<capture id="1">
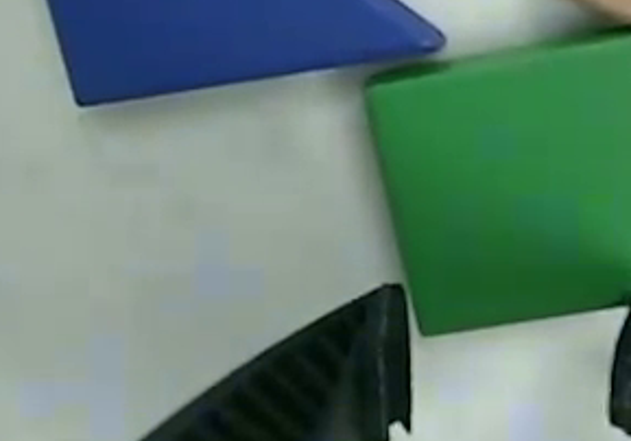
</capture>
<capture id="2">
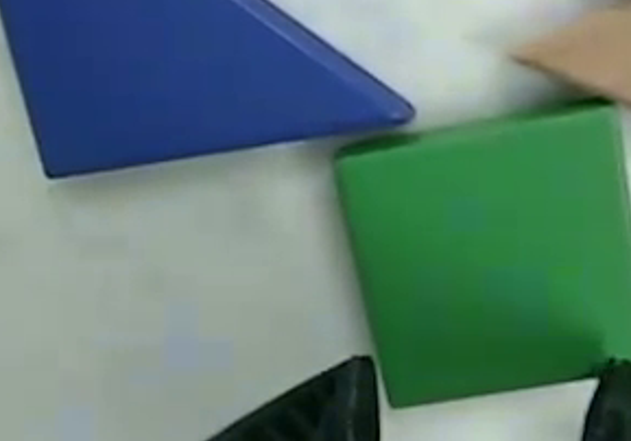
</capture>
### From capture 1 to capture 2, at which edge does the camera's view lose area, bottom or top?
bottom

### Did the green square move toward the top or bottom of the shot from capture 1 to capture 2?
bottom

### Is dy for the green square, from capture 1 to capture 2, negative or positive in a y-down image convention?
positive

